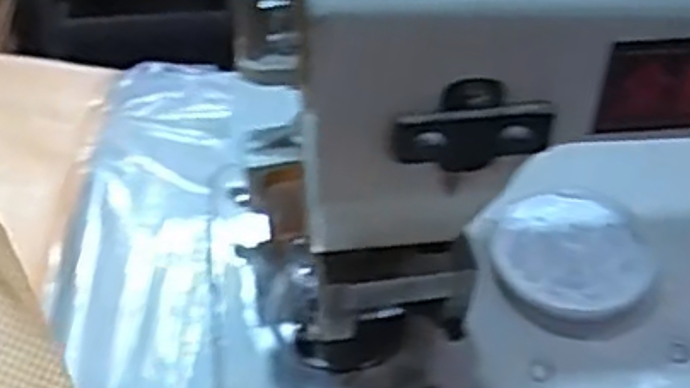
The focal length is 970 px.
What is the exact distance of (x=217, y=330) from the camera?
52.2cm

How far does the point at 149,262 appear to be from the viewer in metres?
0.581

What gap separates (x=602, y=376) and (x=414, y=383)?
3.80 inches

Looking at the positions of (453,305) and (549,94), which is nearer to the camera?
(549,94)

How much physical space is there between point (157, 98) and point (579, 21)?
17.00 inches

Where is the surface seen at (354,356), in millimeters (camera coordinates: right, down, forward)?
(5, 83, 507)

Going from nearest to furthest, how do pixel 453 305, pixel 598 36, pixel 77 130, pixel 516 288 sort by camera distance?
1. pixel 598 36
2. pixel 453 305
3. pixel 516 288
4. pixel 77 130

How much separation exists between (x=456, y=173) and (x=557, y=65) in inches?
2.47

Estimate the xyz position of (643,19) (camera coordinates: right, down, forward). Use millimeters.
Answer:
(103, -60, 328)

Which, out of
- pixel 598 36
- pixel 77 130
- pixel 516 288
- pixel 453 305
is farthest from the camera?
pixel 77 130

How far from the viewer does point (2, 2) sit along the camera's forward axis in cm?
143.5

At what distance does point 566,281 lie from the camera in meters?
0.531

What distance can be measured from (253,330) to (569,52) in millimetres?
251

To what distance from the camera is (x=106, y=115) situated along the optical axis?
2.264 feet

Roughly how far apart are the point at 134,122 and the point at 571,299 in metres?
0.333

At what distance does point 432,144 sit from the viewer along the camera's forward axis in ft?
1.155

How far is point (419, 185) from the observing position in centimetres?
37.9

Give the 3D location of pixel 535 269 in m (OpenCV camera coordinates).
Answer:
(0.106, 0.042, 0.538)

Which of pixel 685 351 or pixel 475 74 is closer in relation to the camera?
pixel 475 74

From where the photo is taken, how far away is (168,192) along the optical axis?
647 millimetres

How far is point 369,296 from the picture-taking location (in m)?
0.449

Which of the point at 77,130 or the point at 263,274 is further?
the point at 77,130

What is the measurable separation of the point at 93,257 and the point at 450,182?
0.313m
